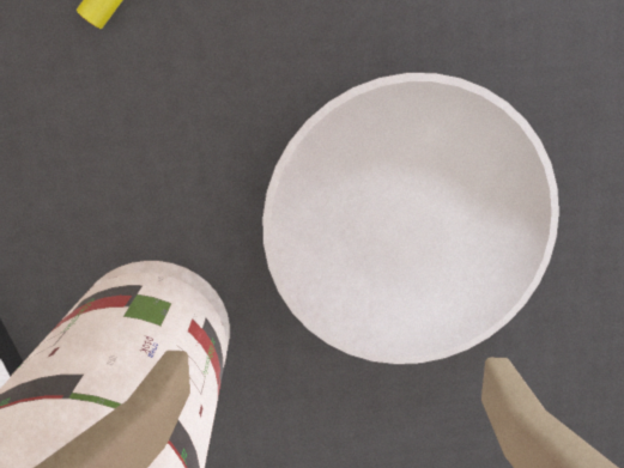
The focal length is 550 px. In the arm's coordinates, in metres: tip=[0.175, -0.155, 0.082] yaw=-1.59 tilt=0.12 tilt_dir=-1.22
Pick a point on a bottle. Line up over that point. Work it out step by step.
Bottle: at (107, 375)
Where the gripper would land: (309, 235)
Gap right in the image ~ -0.060 m
Gap up in the image ~ -0.014 m
Image right, in the arm's axes = (cos(yaw), sin(yaw)) = (cos(-1.59), sin(-1.59)) = (-0.019, -1.000)
Image up, in the arm's axes = (-sin(yaw), cos(yaw)) = (1.000, -0.019)
Move = gap right * image right + gap up * image up = -0.060 * (-0.019, -1.000) + (-0.014) * (1.000, -0.019) = (-0.013, 0.060) m
Target = tip + move = (0.175, -0.155) + (-0.013, 0.060) = (0.162, -0.095) m
Distance to move = sqrt((-0.013)**2 + 0.060**2) = 0.061 m
Already lined up (within 0.02 m)? 0.061 >= 0.02, so no
